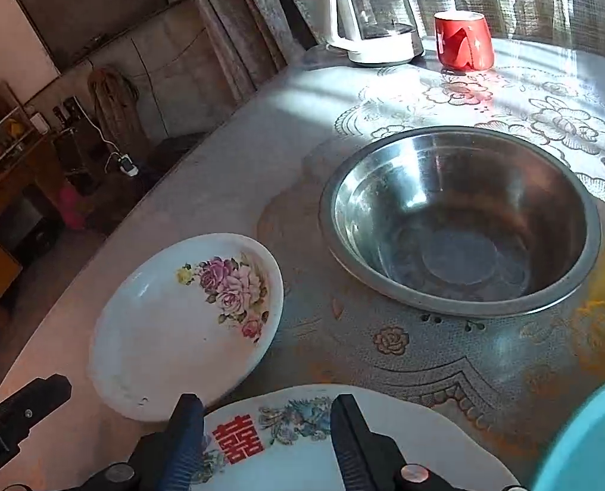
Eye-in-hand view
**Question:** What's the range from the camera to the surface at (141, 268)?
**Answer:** About 28.0 centimeters

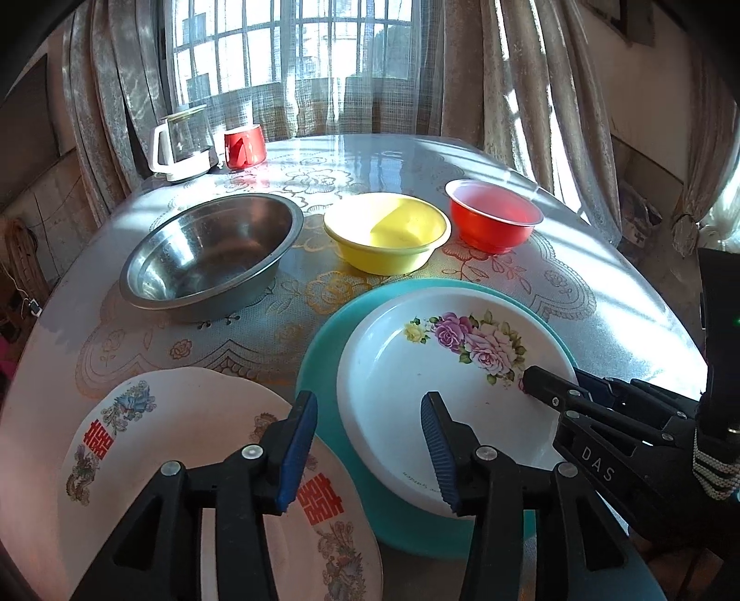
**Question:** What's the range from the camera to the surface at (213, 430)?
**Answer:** About 13.1 centimeters

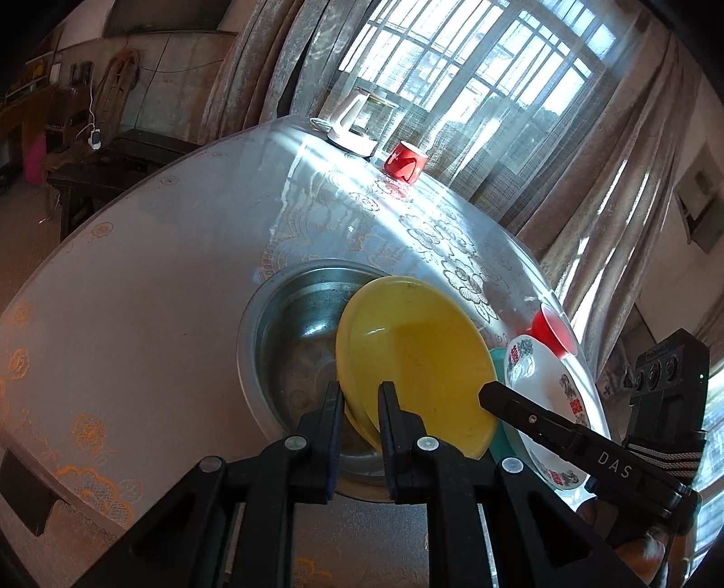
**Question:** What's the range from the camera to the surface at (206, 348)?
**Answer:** About 17.6 centimeters

